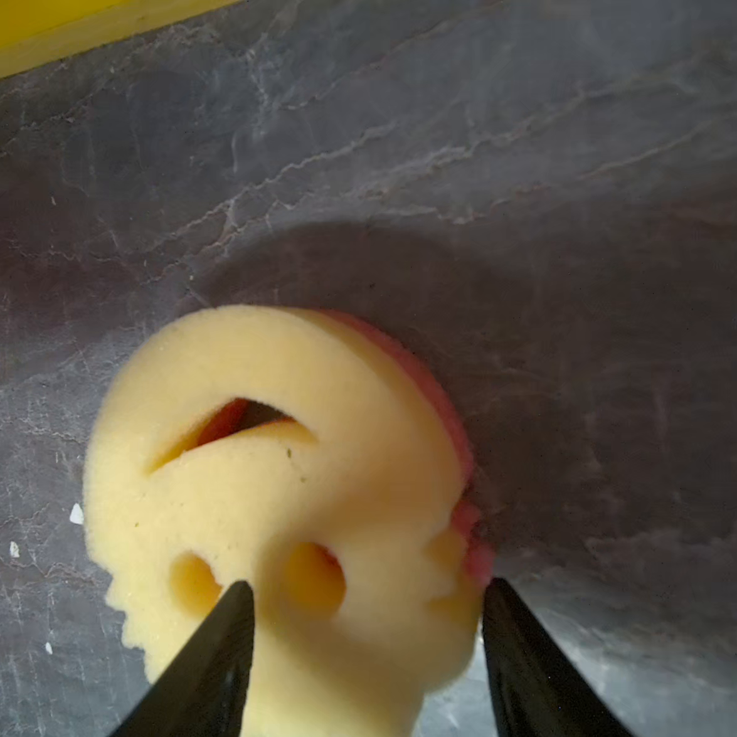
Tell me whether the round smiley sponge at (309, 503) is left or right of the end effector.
left

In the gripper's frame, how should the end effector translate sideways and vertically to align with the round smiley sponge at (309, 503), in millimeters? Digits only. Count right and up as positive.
[-10, 21]

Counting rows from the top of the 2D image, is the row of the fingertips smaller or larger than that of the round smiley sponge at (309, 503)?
larger

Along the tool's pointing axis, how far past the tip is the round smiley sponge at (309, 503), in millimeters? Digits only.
8

